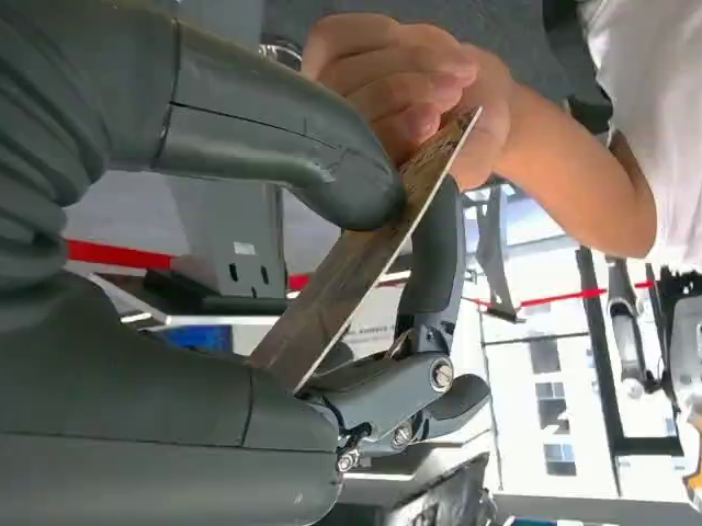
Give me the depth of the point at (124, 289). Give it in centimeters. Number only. 104.4
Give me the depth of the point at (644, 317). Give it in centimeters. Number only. 156.7
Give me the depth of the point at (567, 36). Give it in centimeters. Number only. 74.1
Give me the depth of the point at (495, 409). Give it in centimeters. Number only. 503.0
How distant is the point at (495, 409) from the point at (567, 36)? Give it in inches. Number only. 191.8
